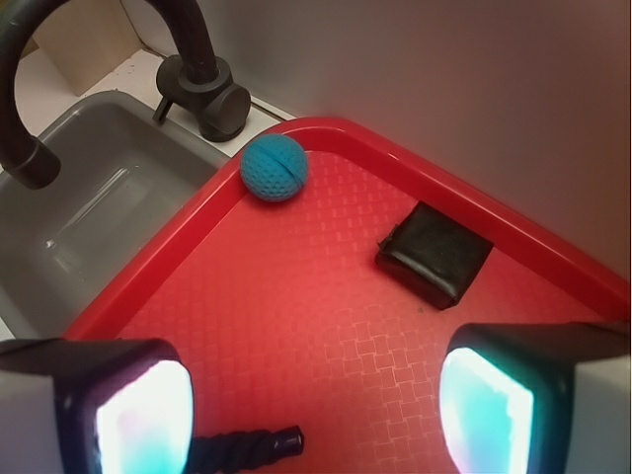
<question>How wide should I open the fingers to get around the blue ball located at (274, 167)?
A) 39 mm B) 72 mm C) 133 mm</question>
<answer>A)</answer>
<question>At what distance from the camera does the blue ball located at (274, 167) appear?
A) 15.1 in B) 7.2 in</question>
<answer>B)</answer>
